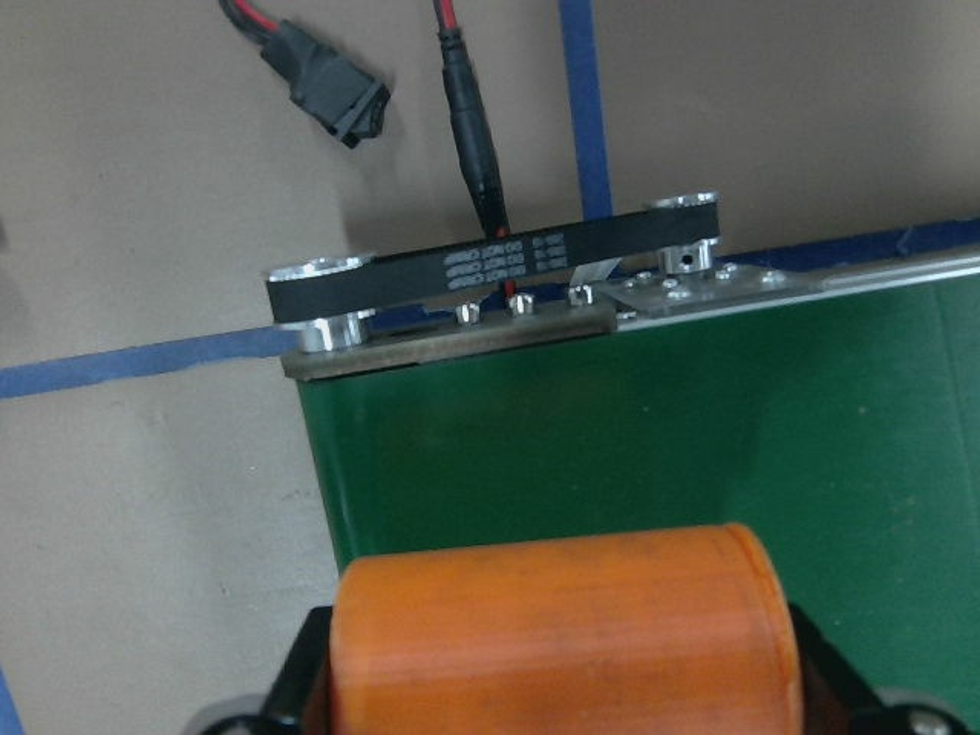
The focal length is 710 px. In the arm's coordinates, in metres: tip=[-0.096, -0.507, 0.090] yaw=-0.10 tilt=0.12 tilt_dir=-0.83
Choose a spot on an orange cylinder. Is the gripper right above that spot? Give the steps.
Orange cylinder: at (559, 628)
Going straight down, the gripper lands at: (506, 477)
Offset right in the image ≈ -0.004 m
Offset up in the image ≈ 0.025 m (measured in the arm's xy plane; from this camera angle, the point appears below the landing spot)
Image right, in the arm's axes = (cos(yaw), sin(yaw)) = (cos(-0.10), sin(-0.10)) = (0.995, -0.100)
Image up, in the arm's axes = (-sin(yaw), cos(yaw)) = (0.100, 0.995)
Move = offset right · image right + offset up · image up = -0.004 · (0.995, -0.100) + 0.025 · (0.100, 0.995) = (-0.001, 0.025) m
Target = tip + move = (-0.096, -0.507) + (-0.001, 0.025) = (-0.097, -0.482) m
Distance to move = √((-0.001)² + 0.025²) = 0.025 m
Lined up (within 0.02 m)? 0.025 ≥ 0.02, so no
